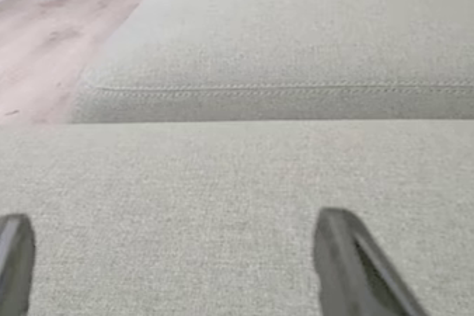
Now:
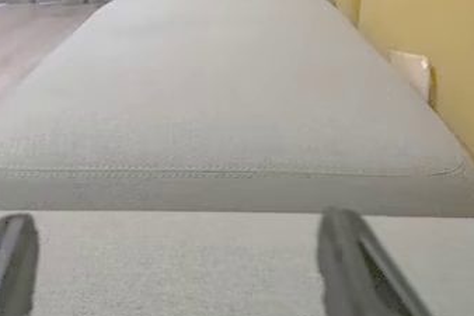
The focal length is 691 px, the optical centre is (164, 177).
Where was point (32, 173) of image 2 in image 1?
[155, 93]
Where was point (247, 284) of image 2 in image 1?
[398, 176]
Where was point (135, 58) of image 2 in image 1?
out of view
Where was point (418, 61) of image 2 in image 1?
out of view
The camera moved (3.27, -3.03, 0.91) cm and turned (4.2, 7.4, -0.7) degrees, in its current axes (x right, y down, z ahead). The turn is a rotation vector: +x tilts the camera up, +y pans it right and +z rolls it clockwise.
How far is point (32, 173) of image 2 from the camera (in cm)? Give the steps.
Same point in image 1: (155, 93)
Lens distortion: small
Without the rotation = (155, 93) rotated by (-4.2, -7.4, 0.7) degrees = (66, 143)
Parallax in x = 66 - 32 = 34 px
Pixels from centre = 66 - 164 = -98 px
Depth = (focal length · move right - pixels from centre · move ahead) / parallax = (691 · 3.27 - (-98) · 0.91) / 34 = (2259.57 - (-89.18)) / 34 = 2348.75 / 34 = 69.1 cm
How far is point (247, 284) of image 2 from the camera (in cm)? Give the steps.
Same point in image 1: (398, 176)
Lens distortion: small
Without the rotation = (398, 176) rotated by (-4.2, -7.4, 0.7) degrees = (302, 228)
Parallax in y = 228 - 284 = -56 px
Pixels from centre = 228 - 177 = 51 px
Depth = (focal length · move down - pixels from centre · move ahead) / parallax = (691 · (-3.03) - 51 · 0.91) / (-56) = (-2093.73 - 46.41) / (-56) = -2140.14 / (-56) = 38.2 cm
